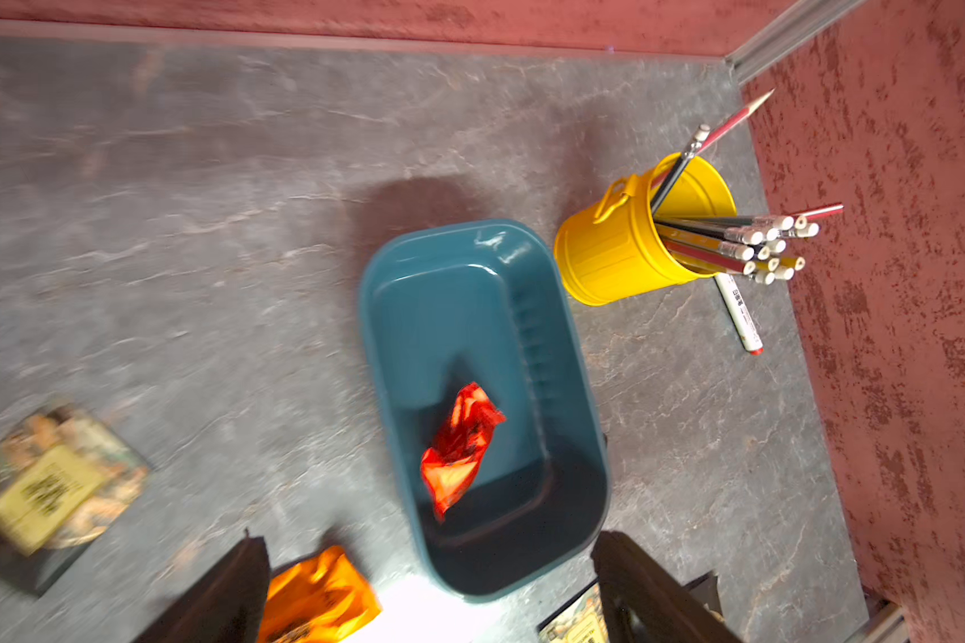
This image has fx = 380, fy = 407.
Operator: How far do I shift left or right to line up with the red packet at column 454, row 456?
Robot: Right by 17 mm.
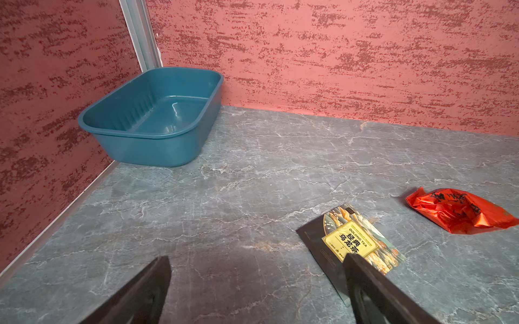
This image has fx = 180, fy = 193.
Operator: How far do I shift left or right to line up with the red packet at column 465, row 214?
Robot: Right by 241 mm.
